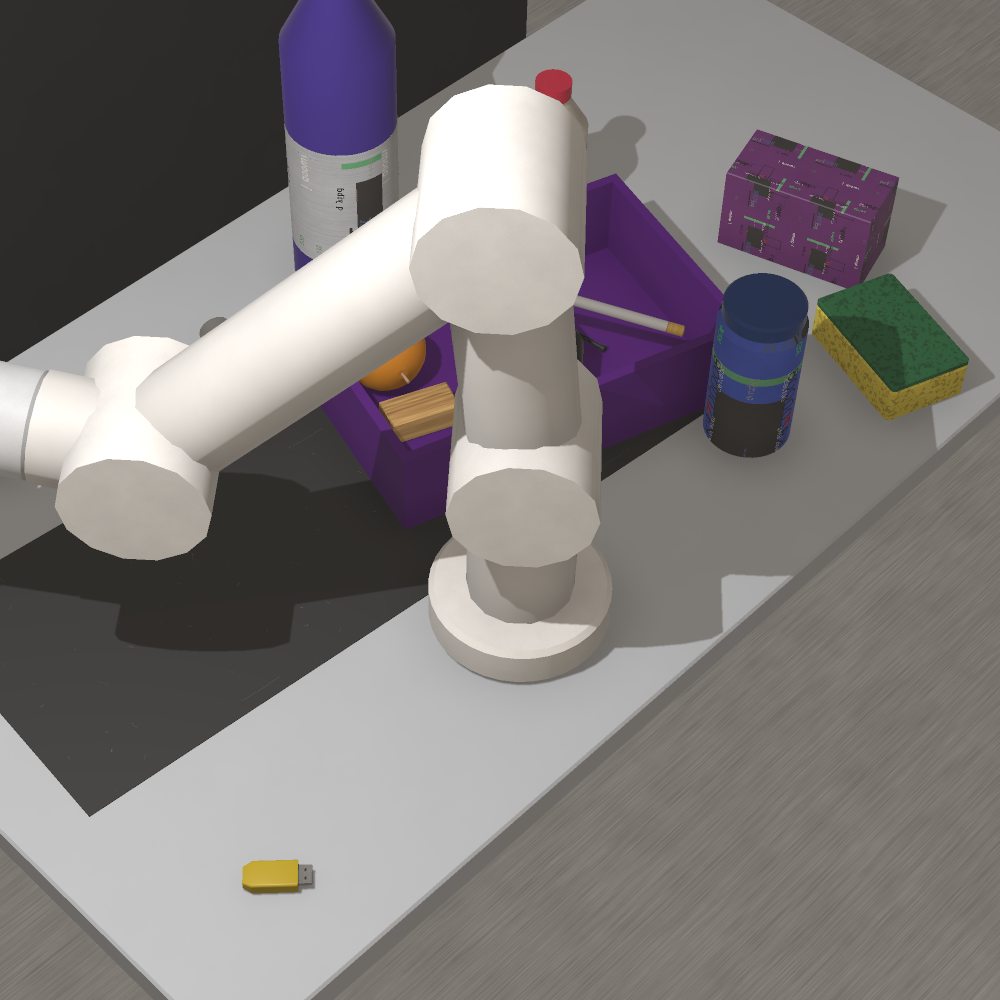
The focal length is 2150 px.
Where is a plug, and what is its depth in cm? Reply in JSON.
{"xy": [275, 876], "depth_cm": 139.9}
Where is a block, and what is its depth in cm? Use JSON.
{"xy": [420, 411], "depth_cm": 164.9}
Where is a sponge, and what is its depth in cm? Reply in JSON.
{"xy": [889, 346], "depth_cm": 168.7}
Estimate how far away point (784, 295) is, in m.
1.576
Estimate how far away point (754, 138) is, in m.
1.789
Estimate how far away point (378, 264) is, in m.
1.266
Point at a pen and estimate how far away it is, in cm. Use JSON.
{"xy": [629, 316], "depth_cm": 167.8}
